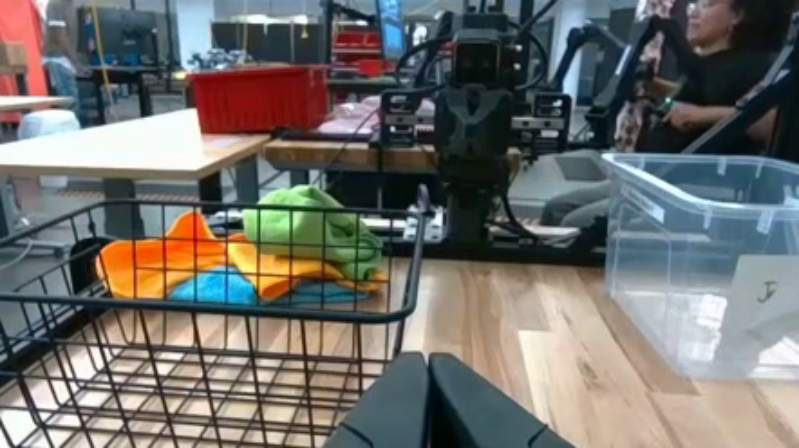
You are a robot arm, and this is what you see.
Question: Can you tell me how I should move the hand, sideways, vertically and forward or back, to get to the basket near 82,394?
Options: left 9 inches, down 7 inches and forward 12 inches | left 9 inches, up 7 inches and forward 12 inches | right 9 inches, up 7 inches and forward 12 inches | right 9 inches, down 7 inches and forward 12 inches
Answer: left 9 inches, down 7 inches and forward 12 inches

